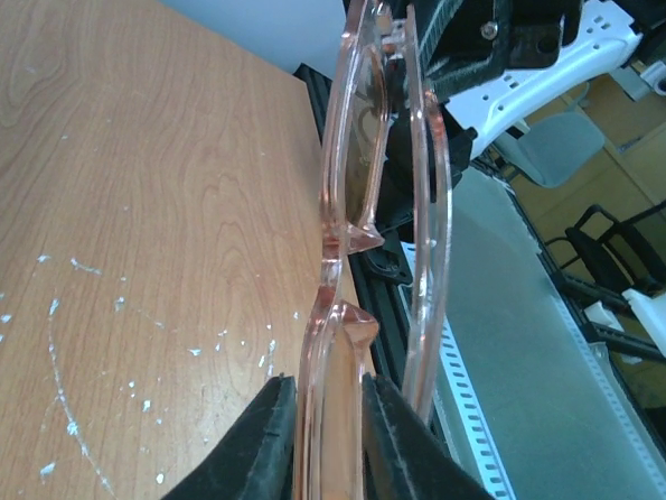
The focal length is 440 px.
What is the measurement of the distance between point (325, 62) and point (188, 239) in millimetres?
480

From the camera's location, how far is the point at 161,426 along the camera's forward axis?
256 mm

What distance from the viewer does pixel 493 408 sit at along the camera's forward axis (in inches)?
18.30

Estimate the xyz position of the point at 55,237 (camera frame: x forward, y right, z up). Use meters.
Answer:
(0.282, -0.183, 0.009)

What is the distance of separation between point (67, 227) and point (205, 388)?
0.144 m

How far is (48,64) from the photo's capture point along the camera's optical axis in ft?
1.206

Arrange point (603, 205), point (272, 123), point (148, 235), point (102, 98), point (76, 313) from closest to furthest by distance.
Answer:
point (76, 313), point (148, 235), point (102, 98), point (272, 123), point (603, 205)

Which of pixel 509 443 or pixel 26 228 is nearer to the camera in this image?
pixel 26 228

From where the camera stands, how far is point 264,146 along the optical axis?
501mm

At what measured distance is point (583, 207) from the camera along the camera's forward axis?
10.506 feet

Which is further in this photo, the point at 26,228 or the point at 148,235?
the point at 148,235

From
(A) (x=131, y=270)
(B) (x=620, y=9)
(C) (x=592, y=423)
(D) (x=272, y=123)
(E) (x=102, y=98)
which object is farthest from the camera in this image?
(C) (x=592, y=423)

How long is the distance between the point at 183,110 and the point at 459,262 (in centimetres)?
41.1

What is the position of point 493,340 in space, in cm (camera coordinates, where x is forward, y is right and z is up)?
(55.0, 19.9, -11.2)

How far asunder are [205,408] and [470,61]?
247 mm

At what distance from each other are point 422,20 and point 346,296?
1.021 ft

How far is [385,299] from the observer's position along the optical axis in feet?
1.522

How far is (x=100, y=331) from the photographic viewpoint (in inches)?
10.47

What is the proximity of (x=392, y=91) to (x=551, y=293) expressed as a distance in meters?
0.748

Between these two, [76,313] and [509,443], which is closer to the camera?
[76,313]

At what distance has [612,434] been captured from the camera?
0.601 metres

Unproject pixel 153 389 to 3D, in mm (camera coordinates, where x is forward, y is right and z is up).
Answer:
(265, -110, -85)

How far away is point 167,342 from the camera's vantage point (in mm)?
289
